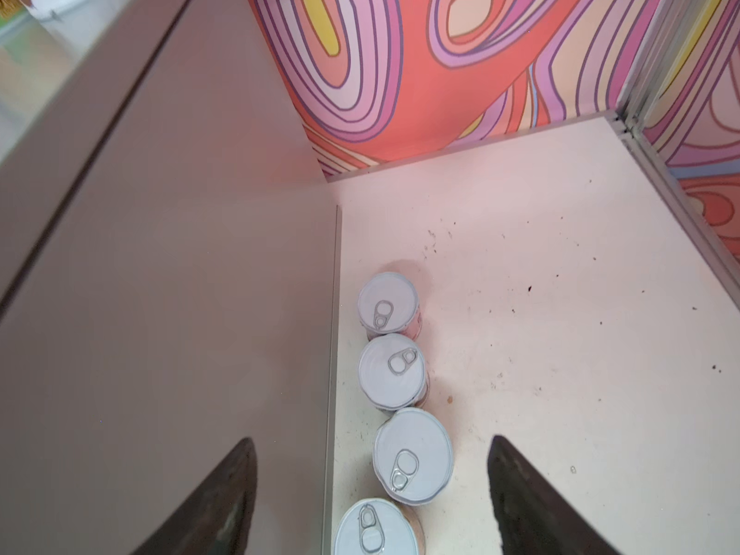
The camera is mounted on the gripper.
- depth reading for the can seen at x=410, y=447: 30 centimeters
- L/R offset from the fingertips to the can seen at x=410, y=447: right by 4 centimeters
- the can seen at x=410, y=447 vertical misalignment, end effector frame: down by 18 centimeters
